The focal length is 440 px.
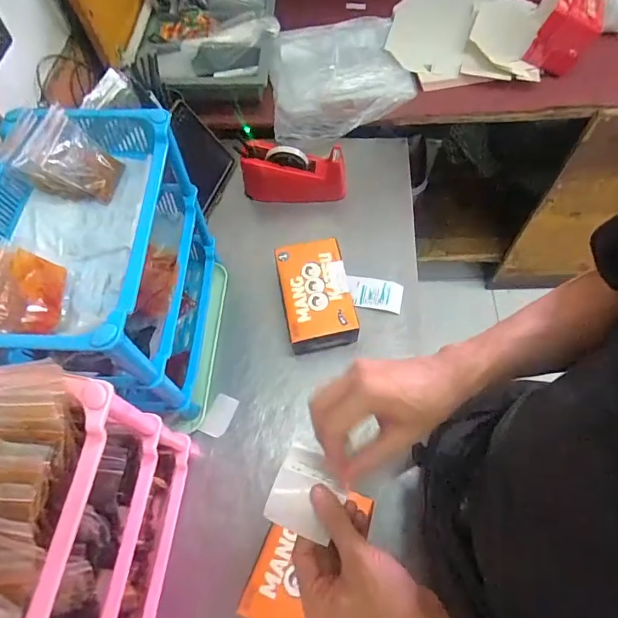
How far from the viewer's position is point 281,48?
97.2cm

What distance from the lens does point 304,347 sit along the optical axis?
738 mm

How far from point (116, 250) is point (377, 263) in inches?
41.32

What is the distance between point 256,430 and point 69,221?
40.1 centimetres

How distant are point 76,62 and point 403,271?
1108mm

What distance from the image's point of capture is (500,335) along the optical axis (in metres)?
0.392

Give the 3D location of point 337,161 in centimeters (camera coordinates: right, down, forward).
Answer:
(5.4, -27.8, 78.9)

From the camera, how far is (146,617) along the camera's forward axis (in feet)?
1.859

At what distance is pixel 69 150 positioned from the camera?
504 millimetres

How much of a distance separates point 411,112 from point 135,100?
55.2 cm

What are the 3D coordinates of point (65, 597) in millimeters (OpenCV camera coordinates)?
(-241, 283, 464)

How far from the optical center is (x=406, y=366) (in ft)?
1.237

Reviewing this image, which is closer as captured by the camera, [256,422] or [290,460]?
[290,460]

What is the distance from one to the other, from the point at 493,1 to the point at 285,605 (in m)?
1.262

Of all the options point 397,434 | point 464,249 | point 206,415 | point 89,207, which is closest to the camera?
point 397,434

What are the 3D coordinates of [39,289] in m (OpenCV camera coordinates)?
(-0.275, -0.022, 0.452)

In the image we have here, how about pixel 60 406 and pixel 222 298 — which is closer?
pixel 60 406

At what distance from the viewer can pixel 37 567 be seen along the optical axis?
0.350 meters

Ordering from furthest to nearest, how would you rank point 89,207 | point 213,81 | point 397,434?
point 213,81
point 89,207
point 397,434

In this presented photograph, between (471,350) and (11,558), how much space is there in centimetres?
40.3

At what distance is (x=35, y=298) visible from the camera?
1.475 ft

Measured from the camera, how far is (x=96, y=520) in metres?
0.471

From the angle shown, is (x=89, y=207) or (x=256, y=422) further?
(x=256, y=422)
